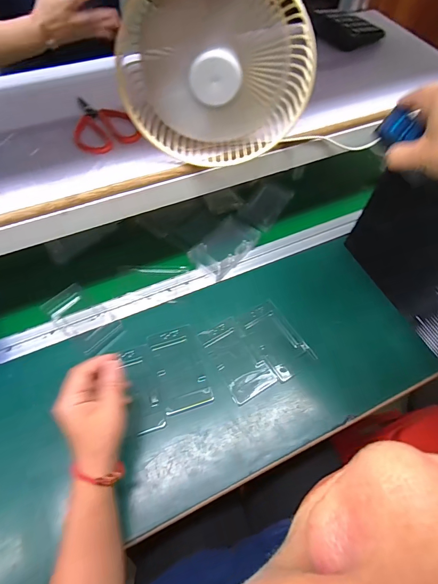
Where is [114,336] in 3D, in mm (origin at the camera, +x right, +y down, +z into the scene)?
(-166, 71, 544)

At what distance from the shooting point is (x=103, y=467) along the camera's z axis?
0.36m

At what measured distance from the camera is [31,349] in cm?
54.6

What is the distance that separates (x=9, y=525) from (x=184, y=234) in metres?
0.51

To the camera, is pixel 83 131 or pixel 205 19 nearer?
pixel 205 19

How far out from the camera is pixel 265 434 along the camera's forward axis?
487 mm

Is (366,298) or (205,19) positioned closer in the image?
(205,19)

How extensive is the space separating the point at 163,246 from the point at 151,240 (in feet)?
0.09

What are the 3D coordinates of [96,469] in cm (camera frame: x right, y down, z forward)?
(-12.9, 18.8, 36.2)

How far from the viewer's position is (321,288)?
61.0 cm

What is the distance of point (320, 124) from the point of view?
2.627ft

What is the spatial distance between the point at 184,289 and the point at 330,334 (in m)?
0.26

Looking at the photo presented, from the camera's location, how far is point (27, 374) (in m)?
0.52

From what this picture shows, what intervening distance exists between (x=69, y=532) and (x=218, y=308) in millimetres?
355

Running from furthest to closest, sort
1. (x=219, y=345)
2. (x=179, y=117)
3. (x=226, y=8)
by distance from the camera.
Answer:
(x=219, y=345)
(x=179, y=117)
(x=226, y=8)

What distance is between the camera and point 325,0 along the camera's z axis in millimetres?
735

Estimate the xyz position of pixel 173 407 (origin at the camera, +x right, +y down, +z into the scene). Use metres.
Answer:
(-0.065, 0.168, 0.495)

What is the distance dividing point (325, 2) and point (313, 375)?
0.79m

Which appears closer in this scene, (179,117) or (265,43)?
(265,43)

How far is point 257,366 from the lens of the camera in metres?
0.53

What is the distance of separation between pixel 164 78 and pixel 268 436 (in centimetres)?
47.3

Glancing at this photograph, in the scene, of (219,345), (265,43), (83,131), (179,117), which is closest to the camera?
(265,43)

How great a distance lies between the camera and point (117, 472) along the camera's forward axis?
1.223 feet
